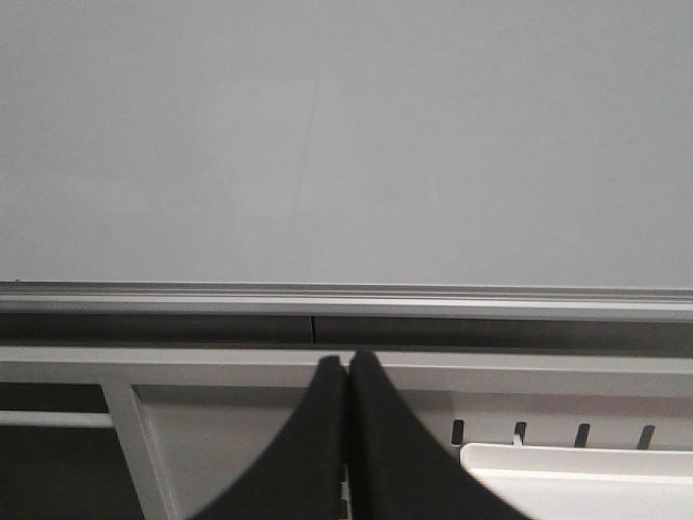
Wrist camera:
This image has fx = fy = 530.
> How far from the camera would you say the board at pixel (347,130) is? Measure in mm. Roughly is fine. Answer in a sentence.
The camera sees the board at pixel (347,130) at a depth of 262 millimeters.
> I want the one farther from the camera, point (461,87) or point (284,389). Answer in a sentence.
Out of point (461,87) and point (284,389), the one further from the camera is point (284,389).
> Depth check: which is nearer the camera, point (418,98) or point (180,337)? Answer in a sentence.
In this photo, of point (418,98) and point (180,337), the one closer to the camera is point (418,98).
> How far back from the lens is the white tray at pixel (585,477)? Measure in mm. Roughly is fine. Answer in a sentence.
From the look of it, the white tray at pixel (585,477) is 353 millimeters from the camera.
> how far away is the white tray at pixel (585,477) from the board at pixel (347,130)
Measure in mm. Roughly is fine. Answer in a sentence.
distance from the board at pixel (347,130) to the white tray at pixel (585,477) is roughly 277 millimeters
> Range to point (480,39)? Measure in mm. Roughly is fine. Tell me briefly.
The depth of point (480,39) is 241 millimeters.
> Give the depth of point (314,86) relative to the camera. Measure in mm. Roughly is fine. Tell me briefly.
The z-distance from the camera to point (314,86) is 253 millimeters.
